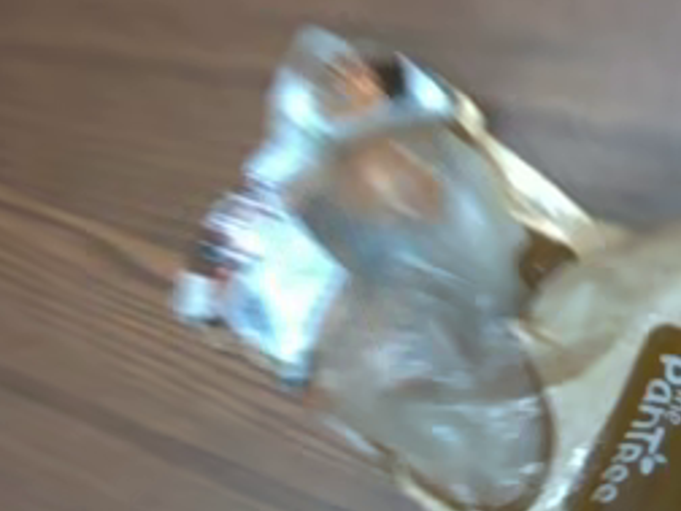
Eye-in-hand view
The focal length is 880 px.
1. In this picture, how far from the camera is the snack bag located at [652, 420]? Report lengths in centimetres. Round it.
26 cm.
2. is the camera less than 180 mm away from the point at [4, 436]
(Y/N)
N.
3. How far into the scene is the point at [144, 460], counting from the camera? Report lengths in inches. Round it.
14 in.
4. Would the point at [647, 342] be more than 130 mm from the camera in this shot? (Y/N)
Y.
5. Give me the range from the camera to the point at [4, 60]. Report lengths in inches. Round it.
15 in.
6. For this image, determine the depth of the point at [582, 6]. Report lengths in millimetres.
311 mm.
